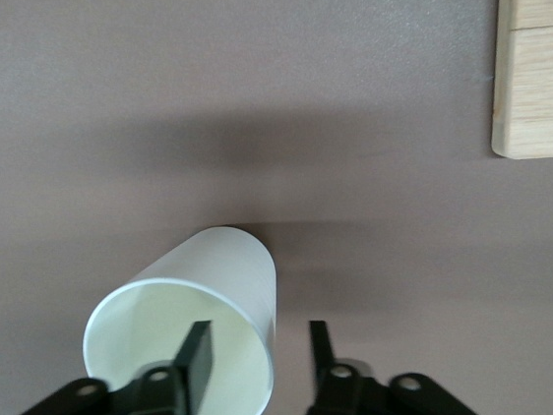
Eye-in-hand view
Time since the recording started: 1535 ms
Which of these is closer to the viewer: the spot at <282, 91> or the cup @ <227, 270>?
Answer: the cup @ <227, 270>
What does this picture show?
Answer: A white cup sits on a plain grey surface near two black gripper fingers, with the corner of a light wooden piece at the top right.
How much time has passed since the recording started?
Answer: 1535 ms have passed since the recording started.
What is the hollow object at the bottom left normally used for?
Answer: It is normally used for holding drinks.
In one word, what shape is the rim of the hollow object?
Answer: Round
